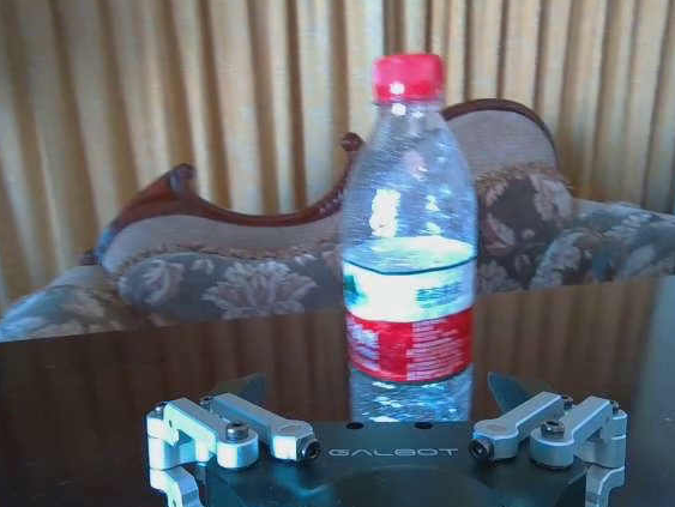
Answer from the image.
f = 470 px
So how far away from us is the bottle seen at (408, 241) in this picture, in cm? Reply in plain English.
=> Along the camera's viewing axis, the bottle seen at (408, 241) is 21.0 centimetres out.
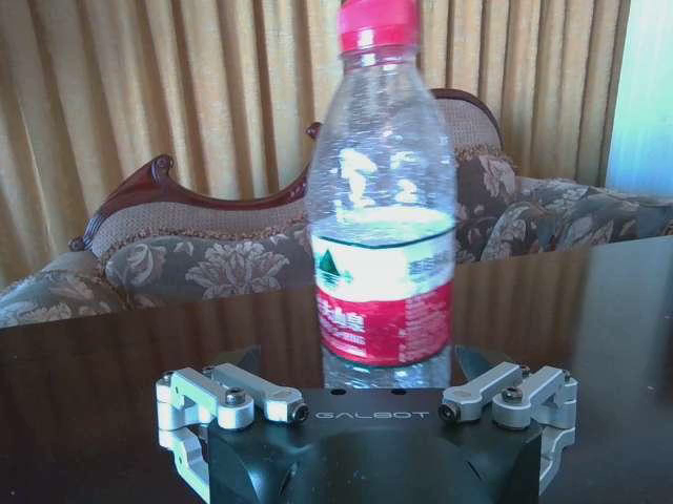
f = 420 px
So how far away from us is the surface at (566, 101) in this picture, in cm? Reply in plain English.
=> Along the camera's viewing axis, the surface at (566, 101) is 238.6 centimetres out.
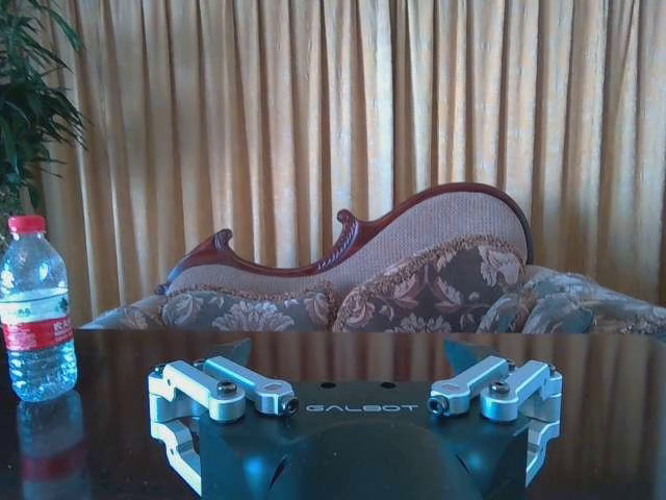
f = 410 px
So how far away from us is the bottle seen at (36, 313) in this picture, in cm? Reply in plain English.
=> Along the camera's viewing axis, the bottle seen at (36, 313) is 43.8 centimetres out.
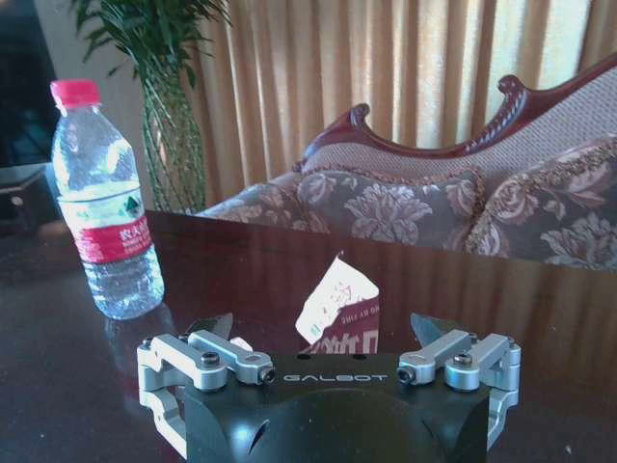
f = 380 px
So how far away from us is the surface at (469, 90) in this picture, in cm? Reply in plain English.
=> Along the camera's viewing axis, the surface at (469, 90) is 184.5 centimetres out.
